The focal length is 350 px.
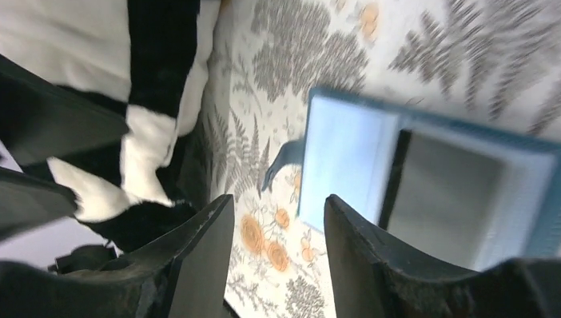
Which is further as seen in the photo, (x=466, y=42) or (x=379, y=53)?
(x=379, y=53)

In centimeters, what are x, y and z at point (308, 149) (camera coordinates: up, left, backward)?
(0.6, -1.9, -24.6)

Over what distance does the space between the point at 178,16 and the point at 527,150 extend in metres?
0.239

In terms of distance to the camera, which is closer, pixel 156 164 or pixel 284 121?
pixel 284 121

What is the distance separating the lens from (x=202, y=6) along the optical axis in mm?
300

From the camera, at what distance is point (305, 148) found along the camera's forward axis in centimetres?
24.9

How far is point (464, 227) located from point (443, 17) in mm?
106

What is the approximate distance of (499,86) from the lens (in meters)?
0.160

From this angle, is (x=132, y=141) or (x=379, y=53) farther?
(x=132, y=141)

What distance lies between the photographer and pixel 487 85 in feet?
0.538

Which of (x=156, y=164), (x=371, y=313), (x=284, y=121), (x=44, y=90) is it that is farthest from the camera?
(x=156, y=164)

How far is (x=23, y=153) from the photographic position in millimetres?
197

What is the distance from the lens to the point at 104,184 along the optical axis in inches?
12.46

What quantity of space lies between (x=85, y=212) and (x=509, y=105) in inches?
13.73

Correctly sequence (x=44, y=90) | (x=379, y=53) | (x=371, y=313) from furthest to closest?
(x=379, y=53) > (x=44, y=90) > (x=371, y=313)

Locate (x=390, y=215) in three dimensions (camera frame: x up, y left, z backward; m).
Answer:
(-0.033, -0.064, -0.200)

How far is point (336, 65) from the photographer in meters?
0.232

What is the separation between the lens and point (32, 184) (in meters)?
0.132

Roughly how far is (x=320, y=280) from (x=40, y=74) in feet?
0.944

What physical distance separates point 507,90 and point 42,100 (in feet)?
0.753

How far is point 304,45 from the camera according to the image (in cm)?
25.4

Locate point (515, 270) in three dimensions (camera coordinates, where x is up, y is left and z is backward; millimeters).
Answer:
(-11, -23, -33)

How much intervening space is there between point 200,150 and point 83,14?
0.614ft
